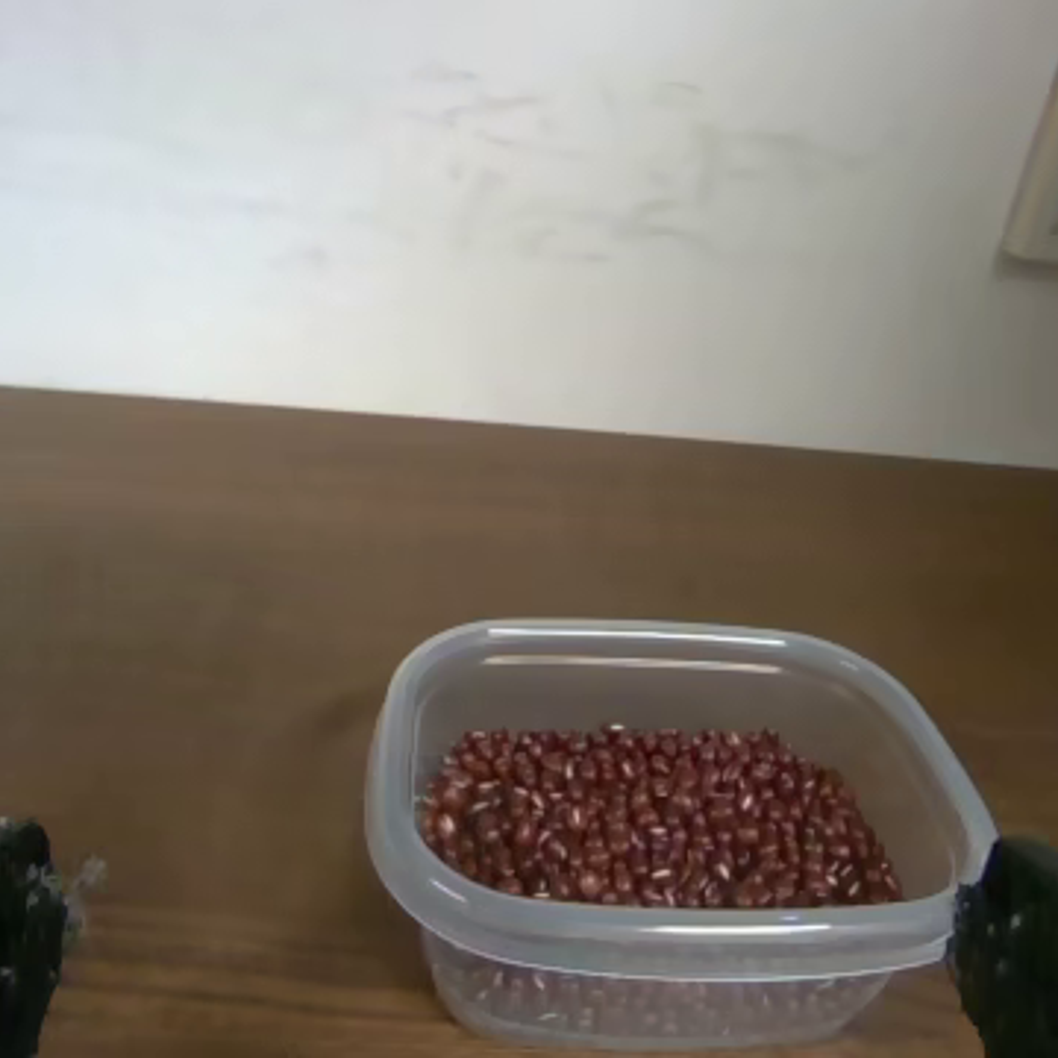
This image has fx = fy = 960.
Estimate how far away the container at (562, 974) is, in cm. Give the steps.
Actual size ≈ 15.9 cm
Edges: (368, 834), (994, 834)
Apparent size = 994 - 368 = 626 px
Depth = focal length * actual size / apparent size = 960 * 15.9 / 626 = 24.4 cm
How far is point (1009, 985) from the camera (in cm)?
8.7
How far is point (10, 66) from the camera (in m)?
0.516
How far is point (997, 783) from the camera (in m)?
0.370
